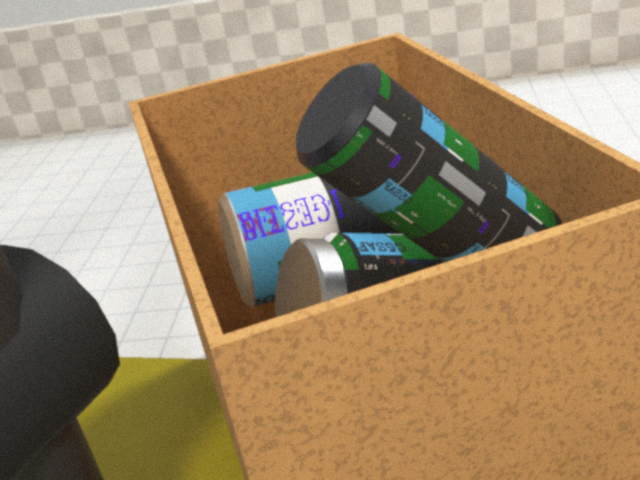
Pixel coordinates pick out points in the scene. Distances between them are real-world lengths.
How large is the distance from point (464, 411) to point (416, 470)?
3.4 centimetres

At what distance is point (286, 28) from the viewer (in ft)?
3.432

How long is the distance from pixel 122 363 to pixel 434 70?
13.71 inches

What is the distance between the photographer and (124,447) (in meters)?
0.552

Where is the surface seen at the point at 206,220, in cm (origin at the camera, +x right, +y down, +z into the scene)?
(-8.5, -1.5, 57.4)

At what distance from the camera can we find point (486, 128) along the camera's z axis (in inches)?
17.94

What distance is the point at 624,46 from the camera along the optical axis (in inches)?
40.25

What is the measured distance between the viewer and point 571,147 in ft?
1.223

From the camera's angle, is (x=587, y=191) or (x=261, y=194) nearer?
(x=587, y=191)

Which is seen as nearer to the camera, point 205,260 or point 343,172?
point 343,172

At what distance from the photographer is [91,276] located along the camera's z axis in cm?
77.6

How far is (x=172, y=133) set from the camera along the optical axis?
53.6 centimetres

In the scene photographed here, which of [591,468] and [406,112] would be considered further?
[591,468]

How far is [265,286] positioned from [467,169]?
17.0 centimetres

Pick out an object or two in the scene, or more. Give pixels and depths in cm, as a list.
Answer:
- can (413, 167): 32.3 cm

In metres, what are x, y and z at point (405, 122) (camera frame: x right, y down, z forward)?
(0.036, -0.049, 0.319)

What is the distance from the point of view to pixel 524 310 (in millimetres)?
308

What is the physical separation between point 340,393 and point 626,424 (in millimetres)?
153
